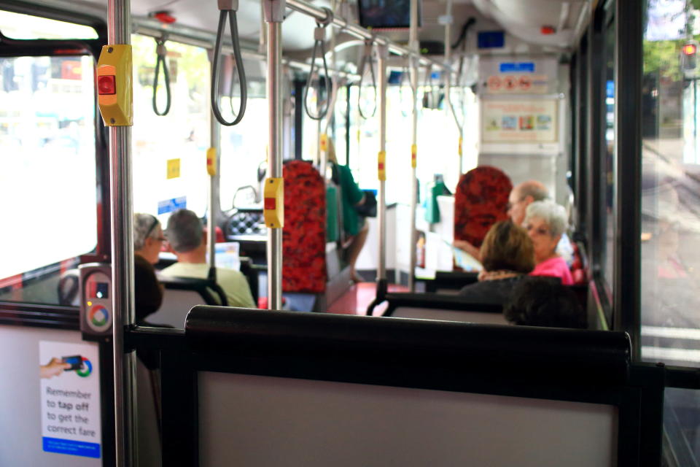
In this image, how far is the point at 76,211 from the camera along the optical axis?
3.17 meters

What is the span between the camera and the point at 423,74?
802 centimetres

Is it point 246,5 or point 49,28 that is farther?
point 246,5

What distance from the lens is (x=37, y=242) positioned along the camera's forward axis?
10.4 ft

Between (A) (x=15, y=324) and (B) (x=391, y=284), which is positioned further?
(B) (x=391, y=284)

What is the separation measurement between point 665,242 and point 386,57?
86.1 inches

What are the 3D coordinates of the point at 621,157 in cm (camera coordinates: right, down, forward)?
(77, -21, 221)

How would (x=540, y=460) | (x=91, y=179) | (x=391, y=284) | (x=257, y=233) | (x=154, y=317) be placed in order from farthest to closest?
(x=391, y=284), (x=257, y=233), (x=154, y=317), (x=91, y=179), (x=540, y=460)

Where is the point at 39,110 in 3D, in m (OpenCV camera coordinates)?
(-1.25, -0.49, 3.15)

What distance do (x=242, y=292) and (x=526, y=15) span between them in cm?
277

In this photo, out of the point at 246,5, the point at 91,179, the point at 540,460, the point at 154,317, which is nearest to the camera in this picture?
the point at 540,460

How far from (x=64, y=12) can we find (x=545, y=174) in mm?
4843

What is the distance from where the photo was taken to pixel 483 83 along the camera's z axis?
682 cm

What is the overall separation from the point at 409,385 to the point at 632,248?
1.20 metres

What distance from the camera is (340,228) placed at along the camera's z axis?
584 centimetres

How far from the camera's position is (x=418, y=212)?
7.79 metres

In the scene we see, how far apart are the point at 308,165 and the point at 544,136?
8.98 ft

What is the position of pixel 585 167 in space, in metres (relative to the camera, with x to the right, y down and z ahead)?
(1.87, -0.53, 6.24)

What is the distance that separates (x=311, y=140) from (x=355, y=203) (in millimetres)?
1362

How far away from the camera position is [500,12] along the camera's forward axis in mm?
5809

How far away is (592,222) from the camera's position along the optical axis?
5.04 meters

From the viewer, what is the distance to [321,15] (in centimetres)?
266

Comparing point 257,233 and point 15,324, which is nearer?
point 15,324
